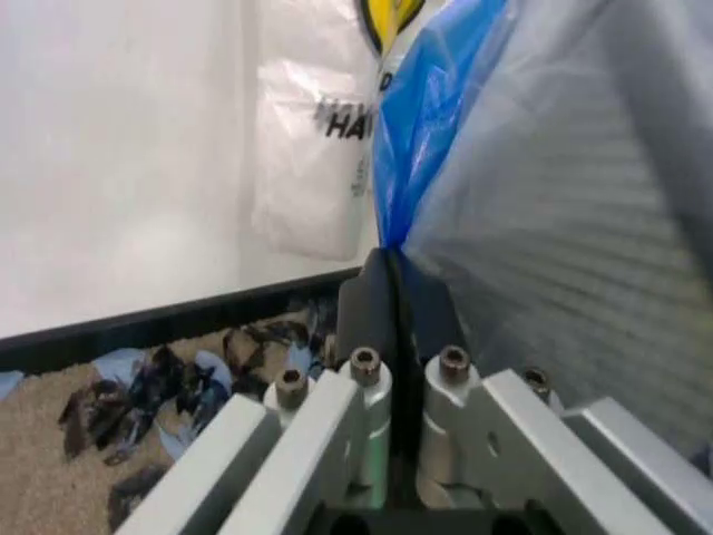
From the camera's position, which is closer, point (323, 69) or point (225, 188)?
point (323, 69)

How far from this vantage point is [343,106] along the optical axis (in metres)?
0.29

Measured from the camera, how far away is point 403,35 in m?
0.37

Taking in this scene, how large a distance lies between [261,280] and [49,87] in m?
0.28

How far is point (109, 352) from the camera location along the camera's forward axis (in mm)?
423

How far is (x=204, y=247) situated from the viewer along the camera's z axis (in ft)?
1.39

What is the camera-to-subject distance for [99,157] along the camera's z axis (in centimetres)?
31.4

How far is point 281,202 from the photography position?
1.071 ft

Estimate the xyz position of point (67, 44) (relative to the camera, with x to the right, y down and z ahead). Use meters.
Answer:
(-0.212, -0.124, 0.261)

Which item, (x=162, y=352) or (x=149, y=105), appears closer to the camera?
(x=149, y=105)

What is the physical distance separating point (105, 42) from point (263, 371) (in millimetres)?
326

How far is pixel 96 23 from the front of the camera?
0.26 meters

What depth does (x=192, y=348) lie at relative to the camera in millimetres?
468

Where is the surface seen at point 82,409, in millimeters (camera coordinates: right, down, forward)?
(-295, 114, 385)

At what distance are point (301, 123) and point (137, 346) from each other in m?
0.31

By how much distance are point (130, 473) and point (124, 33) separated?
1.037 feet

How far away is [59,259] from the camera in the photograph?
347mm

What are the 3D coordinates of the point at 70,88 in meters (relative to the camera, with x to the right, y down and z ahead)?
(-0.222, -0.106, 0.277)

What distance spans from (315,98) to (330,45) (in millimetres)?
33

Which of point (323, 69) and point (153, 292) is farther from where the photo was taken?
point (153, 292)

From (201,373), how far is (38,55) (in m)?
0.28
